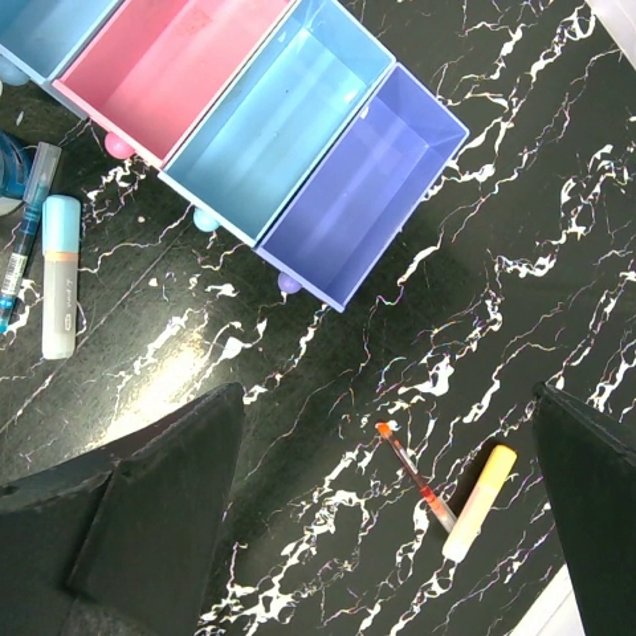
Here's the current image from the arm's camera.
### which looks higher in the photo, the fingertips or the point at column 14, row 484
the fingertips

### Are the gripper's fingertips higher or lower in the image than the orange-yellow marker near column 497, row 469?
higher

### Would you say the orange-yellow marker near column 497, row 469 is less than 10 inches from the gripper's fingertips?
no

